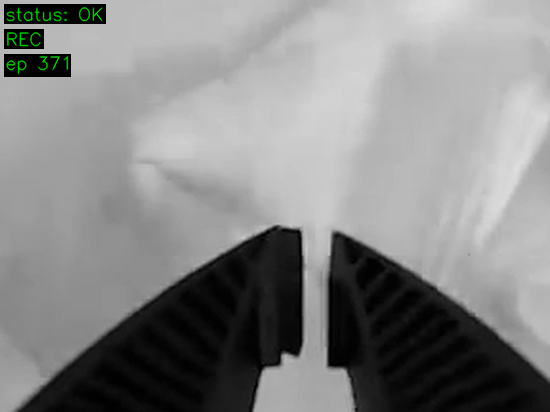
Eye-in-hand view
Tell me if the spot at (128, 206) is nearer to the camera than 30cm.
yes

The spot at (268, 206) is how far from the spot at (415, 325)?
about 8.8cm

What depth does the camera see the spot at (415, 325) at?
about 10.9cm

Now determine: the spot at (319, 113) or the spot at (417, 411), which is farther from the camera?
the spot at (319, 113)

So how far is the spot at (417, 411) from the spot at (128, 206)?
about 11.8cm

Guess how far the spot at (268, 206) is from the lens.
about 19.4cm

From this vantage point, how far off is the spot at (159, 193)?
about 19.8cm

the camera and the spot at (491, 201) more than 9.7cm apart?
yes

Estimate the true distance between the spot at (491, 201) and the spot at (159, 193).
about 7.5cm

